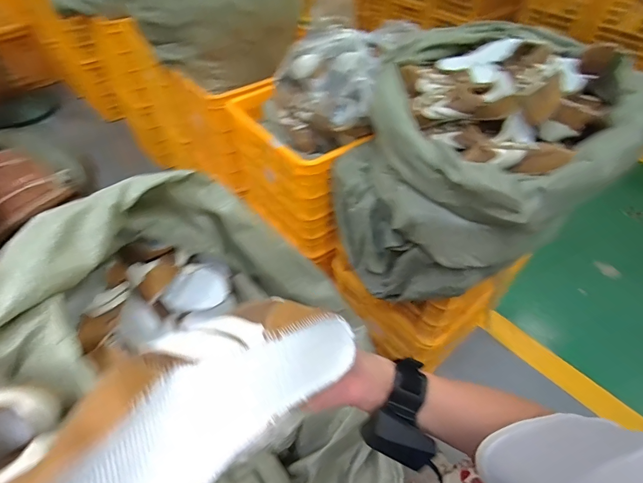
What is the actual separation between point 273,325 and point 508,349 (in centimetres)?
135.6

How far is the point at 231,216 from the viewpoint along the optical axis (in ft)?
2.09

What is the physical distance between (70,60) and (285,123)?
1.97 m

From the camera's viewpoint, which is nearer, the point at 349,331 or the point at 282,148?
the point at 349,331

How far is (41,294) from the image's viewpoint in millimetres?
478

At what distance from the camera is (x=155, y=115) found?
5.926ft

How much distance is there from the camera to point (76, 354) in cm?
44.7

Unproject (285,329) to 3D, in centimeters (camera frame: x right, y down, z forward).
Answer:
(-2.9, 7.1, 28.9)

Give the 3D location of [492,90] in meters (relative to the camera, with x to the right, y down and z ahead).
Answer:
(0.314, -0.274, 0.682)

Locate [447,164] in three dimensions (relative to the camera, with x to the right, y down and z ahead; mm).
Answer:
(208, -126, 607)

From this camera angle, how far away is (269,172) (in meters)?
1.10

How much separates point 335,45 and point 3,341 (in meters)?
0.90

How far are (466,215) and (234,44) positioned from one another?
0.98 m

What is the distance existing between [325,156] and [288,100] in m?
0.23

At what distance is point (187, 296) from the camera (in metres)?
0.66

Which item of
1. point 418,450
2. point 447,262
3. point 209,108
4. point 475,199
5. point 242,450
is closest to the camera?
point 242,450

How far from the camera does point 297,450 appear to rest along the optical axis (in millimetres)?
610

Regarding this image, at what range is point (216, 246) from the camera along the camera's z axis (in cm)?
69.8

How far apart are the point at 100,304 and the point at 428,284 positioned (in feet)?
2.08

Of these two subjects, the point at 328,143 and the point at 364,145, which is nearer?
the point at 364,145

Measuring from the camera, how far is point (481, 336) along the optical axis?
4.460ft

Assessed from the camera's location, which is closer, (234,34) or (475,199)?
(475,199)

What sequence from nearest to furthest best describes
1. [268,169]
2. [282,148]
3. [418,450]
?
[418,450]
[282,148]
[268,169]
